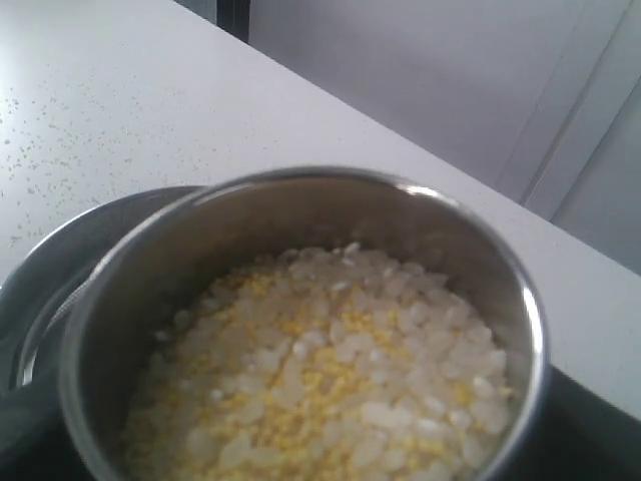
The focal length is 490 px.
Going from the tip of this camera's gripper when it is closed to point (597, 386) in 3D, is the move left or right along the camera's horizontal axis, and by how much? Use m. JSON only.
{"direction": "right", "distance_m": 0.203}

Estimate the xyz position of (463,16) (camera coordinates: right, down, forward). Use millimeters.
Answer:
(273, -385, 944)

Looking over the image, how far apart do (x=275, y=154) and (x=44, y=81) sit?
0.881ft

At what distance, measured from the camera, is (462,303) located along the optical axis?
0.322 ft

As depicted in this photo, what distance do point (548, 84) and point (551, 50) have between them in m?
0.061

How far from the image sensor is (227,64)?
0.644m

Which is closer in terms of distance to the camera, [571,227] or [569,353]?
[569,353]

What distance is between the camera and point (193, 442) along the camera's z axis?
0.066 metres

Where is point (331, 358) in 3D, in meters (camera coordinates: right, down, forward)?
(0.002, 0.025, 0.091)

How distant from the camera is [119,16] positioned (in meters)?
0.701

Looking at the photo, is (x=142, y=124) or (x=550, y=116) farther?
(x=550, y=116)

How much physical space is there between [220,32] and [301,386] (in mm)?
712

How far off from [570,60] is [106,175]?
2.578 feet

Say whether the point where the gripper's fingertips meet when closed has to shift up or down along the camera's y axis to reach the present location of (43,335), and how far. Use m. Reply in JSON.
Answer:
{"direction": "down", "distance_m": 0.039}

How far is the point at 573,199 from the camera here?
977 mm

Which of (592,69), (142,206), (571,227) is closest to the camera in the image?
(142,206)

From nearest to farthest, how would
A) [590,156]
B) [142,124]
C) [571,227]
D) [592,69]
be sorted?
[142,124] < [592,69] < [590,156] < [571,227]

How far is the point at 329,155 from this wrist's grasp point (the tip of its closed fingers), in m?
0.427

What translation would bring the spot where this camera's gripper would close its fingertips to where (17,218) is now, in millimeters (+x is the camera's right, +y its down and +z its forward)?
(-235, -32, 269)

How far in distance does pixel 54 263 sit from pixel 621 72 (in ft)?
2.859

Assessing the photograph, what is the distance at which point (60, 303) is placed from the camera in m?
0.323

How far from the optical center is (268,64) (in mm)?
666

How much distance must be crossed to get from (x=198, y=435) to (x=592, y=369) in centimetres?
38.7

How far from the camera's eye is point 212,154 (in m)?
0.496

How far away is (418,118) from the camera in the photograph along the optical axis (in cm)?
111.9

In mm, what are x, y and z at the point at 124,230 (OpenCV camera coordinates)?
(-139, 8, 356)

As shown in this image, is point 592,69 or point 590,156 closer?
point 592,69
